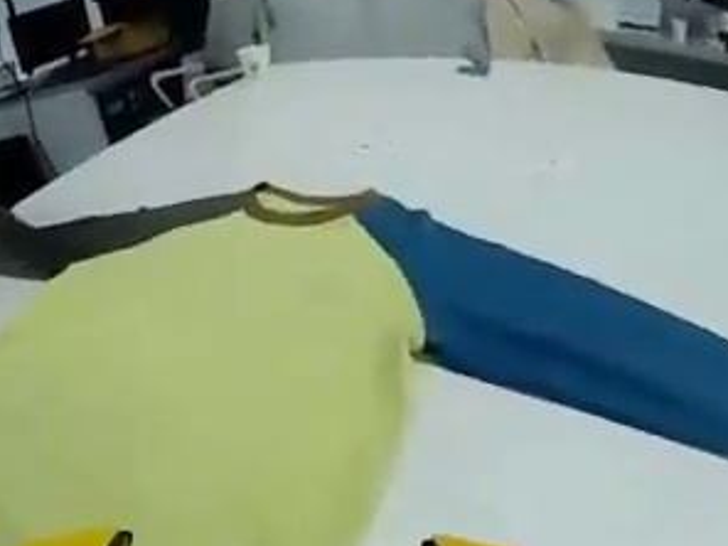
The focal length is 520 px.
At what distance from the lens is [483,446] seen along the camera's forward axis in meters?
0.26

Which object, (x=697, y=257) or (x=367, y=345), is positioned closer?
(x=367, y=345)

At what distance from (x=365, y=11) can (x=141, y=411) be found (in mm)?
2661

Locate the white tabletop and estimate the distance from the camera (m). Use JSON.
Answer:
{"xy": [625, 217], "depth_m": 0.452}

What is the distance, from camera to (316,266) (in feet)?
1.36

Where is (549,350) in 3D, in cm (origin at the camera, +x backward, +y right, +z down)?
(-31.2, 11.9, 4.7)

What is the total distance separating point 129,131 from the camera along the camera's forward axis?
7.167 feet

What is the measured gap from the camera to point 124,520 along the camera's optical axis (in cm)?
22.7

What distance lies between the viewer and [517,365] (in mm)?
305

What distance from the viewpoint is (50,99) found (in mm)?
2052

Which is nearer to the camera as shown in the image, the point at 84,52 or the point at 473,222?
the point at 473,222

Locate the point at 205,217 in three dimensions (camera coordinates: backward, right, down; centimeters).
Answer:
(-51.2, -16.0, -5.8)

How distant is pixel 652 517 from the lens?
209 millimetres

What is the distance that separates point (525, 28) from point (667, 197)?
1.08 m

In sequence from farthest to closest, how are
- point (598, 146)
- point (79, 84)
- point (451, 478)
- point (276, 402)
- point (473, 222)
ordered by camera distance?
point (79, 84)
point (598, 146)
point (473, 222)
point (276, 402)
point (451, 478)

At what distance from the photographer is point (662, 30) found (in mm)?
1839

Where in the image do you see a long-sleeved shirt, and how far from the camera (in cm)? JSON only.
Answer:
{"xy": [207, 402], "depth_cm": 29.9}

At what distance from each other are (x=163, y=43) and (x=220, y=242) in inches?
90.72

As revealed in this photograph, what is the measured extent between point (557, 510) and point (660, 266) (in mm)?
249
